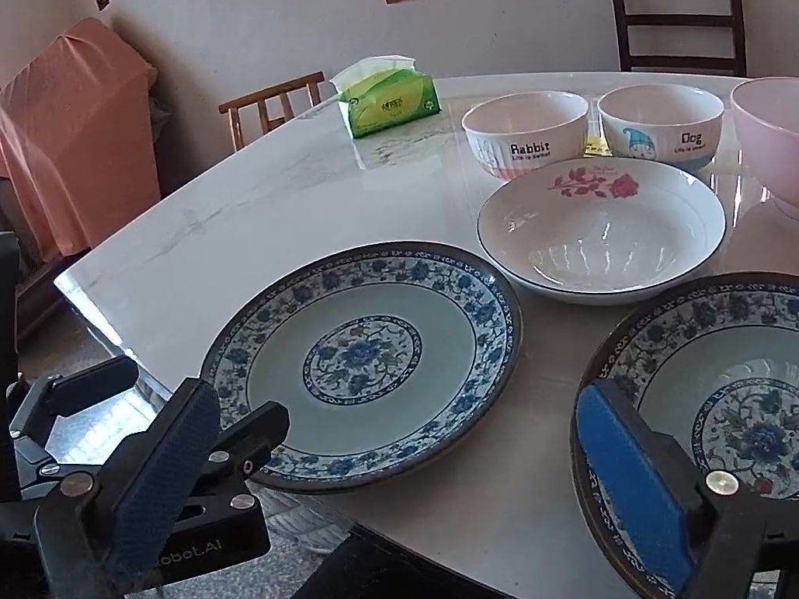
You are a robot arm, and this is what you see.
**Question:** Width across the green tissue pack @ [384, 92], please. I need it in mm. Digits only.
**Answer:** 129

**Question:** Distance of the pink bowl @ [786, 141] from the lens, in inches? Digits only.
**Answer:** 8.4

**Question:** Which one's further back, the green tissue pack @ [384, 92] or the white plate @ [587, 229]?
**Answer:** green tissue pack

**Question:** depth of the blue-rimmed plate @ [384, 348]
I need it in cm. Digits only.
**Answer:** 27.6

